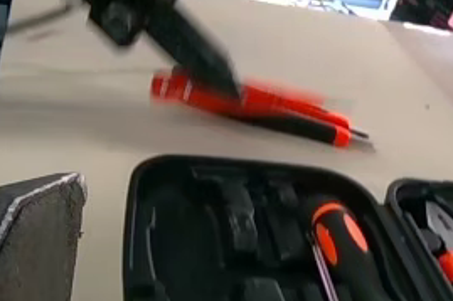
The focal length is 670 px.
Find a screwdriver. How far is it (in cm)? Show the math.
Location: (339, 234)
Edges: (331, 271), (369, 252)
Apparent span = sqrt((369 - 331)**2 + (271 - 252)**2) = 42 px
Actual span ~ 2.2 cm
Depth = focal length * actual span / apparent span = 670 * 2.2 / 42 = 35.1 cm
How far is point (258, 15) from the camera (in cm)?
66.3
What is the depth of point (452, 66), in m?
0.673
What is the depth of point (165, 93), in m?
0.448
